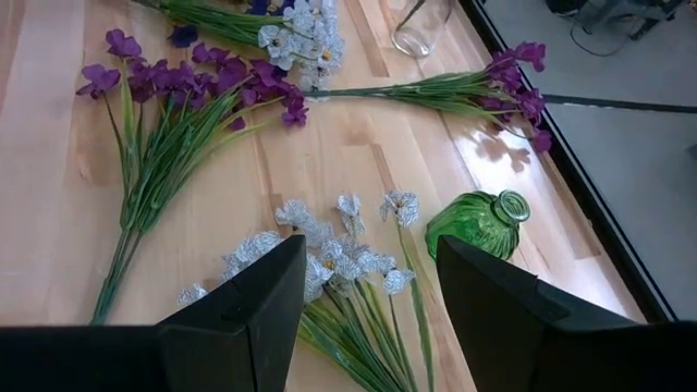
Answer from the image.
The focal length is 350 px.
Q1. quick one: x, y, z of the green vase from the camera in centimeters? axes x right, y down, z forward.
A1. (10.4, 2.4, 27.4)

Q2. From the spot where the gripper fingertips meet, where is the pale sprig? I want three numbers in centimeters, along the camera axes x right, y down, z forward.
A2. (-2.3, 2.7, 12.3)

